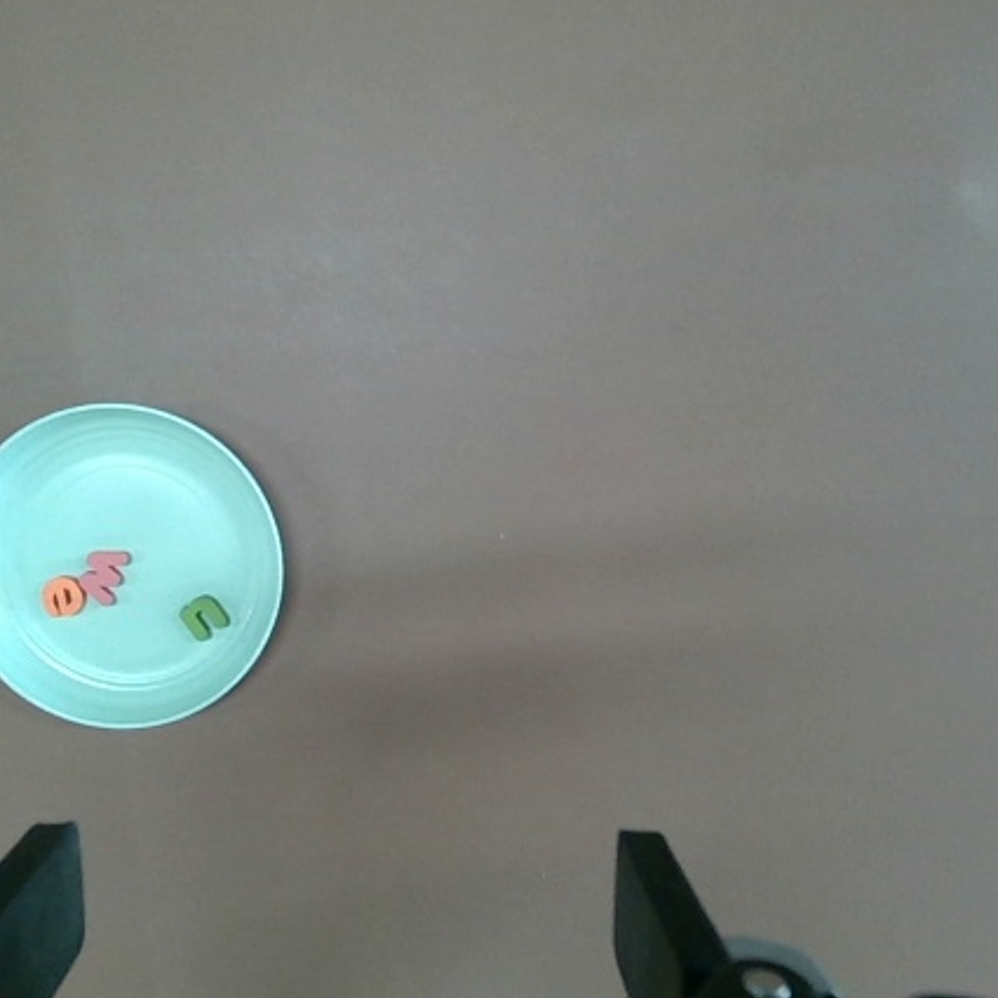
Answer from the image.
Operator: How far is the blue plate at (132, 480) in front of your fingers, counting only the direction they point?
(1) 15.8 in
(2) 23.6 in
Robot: (1)
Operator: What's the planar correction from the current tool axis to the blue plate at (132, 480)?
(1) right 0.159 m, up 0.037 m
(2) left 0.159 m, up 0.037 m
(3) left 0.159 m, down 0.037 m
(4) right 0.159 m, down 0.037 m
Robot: (2)
